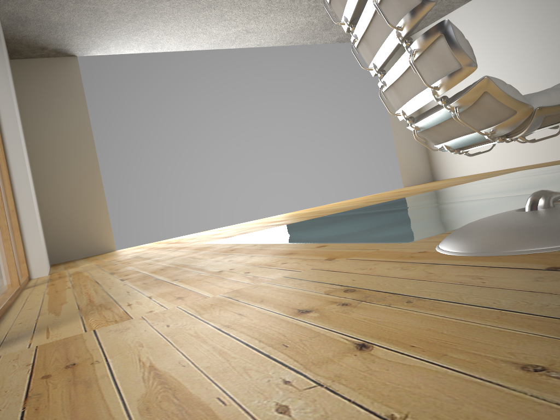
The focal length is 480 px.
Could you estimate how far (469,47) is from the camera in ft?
3.31

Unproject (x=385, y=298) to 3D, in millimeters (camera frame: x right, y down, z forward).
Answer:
(199, 194, 911)

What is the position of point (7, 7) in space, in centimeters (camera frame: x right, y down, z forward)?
(-251, -173, 447)

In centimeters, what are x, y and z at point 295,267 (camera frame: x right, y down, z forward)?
(5, 23, 154)

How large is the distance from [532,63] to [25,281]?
6.23m

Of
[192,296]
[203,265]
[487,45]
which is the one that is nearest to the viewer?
[192,296]

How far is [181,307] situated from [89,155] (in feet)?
17.0

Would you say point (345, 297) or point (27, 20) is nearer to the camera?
point (345, 297)

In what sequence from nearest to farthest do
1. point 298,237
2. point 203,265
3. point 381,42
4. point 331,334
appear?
point 331,334
point 381,42
point 203,265
point 298,237

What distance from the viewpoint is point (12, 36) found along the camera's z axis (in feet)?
16.7

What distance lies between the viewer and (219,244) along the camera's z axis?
3.30 m

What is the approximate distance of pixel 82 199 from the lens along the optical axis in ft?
19.2

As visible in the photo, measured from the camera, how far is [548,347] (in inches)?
21.4

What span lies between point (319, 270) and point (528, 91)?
6107 mm

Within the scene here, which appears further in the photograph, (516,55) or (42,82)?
(516,55)

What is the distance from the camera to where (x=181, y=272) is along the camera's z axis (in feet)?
6.84

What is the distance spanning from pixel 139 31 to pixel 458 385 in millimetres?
5832

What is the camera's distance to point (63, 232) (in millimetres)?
5741

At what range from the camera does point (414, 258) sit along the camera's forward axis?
127 centimetres

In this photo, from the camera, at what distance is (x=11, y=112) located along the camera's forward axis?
3.75 metres

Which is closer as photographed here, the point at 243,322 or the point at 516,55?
the point at 243,322

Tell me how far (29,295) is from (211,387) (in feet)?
7.01

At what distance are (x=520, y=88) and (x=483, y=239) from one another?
6140 mm
